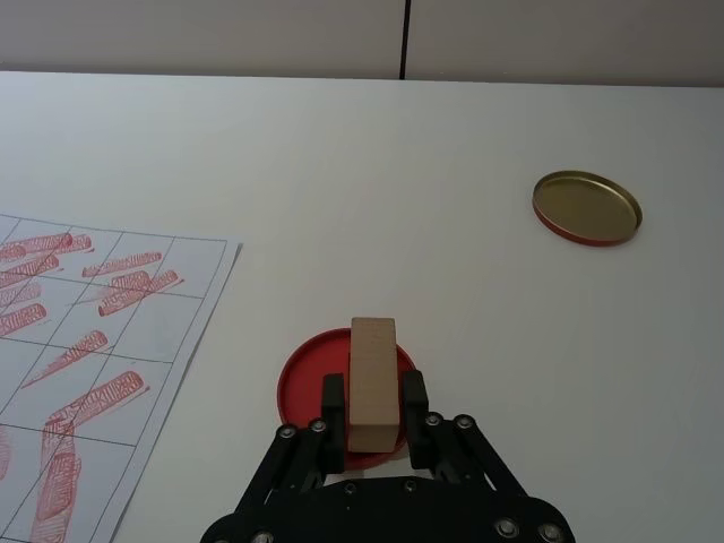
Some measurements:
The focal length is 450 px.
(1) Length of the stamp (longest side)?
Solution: That's around 5.0 centimetres.
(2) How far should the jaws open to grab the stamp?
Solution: The stamp: about 1.8 centimetres.
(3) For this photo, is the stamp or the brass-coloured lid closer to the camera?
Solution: The closer one is the stamp.
